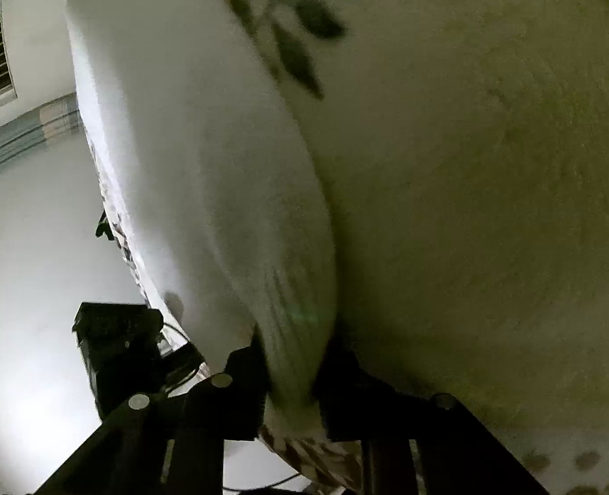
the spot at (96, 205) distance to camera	155cm
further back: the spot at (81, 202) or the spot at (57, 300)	The spot at (81, 202)
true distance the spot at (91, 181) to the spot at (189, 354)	203cm
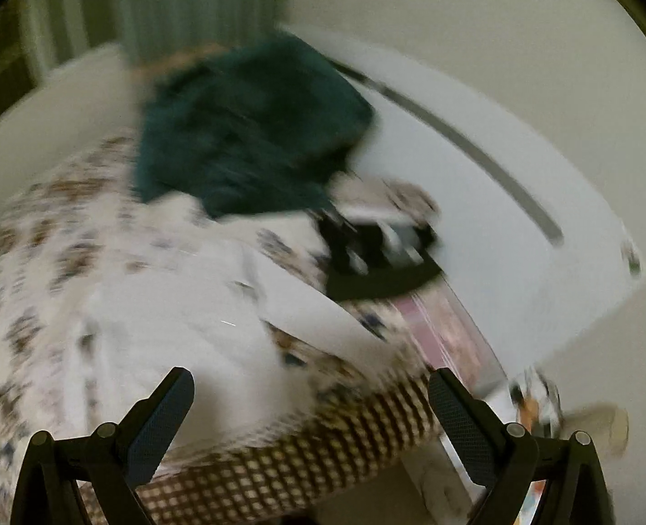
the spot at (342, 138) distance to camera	80cm
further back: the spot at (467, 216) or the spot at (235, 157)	The spot at (235, 157)
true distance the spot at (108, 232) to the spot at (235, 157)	51cm
